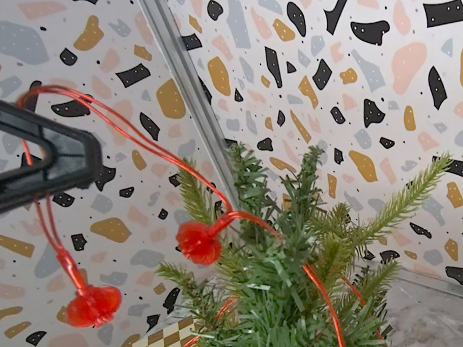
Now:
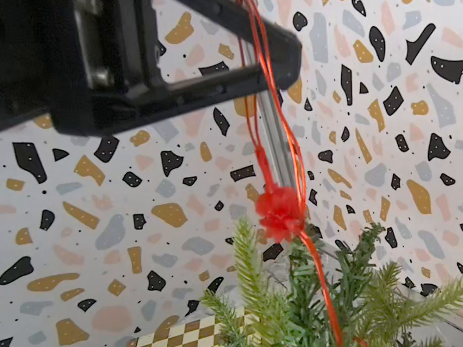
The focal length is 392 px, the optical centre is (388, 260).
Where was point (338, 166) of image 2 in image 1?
[279, 153]
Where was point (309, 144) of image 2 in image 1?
[246, 136]
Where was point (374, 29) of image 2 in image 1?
[291, 5]
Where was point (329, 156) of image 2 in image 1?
[268, 144]
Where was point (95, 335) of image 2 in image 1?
out of view
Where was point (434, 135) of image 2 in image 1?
[367, 101]
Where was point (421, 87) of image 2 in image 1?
[346, 54]
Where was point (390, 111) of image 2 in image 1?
[320, 85]
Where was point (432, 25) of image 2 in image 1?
out of view
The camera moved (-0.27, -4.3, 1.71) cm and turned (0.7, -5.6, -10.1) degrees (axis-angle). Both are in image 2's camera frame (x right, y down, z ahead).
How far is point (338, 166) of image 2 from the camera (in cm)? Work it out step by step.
In image 1: (279, 153)
Lens distortion: small, but non-square pixels can throw off triangulation
Depth by eye ≈ 76.1 cm
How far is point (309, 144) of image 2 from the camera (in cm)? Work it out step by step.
In image 1: (246, 136)
Lens distortion: small, but non-square pixels can throw off triangulation
Depth by eye ≈ 79.6 cm
